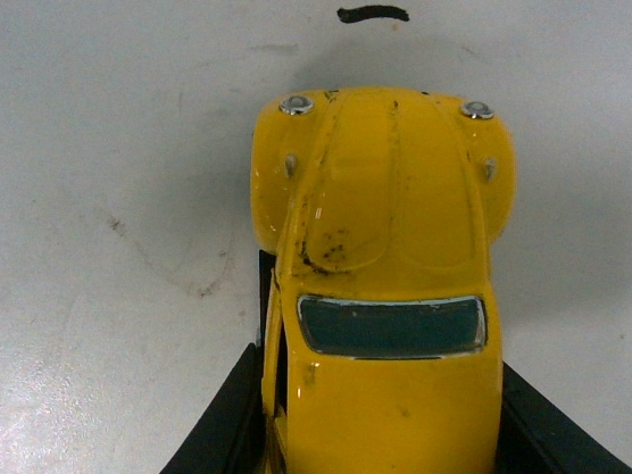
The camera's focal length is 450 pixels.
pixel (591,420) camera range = 11.9 cm
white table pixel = (80,199)
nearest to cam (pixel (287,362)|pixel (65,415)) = pixel (287,362)
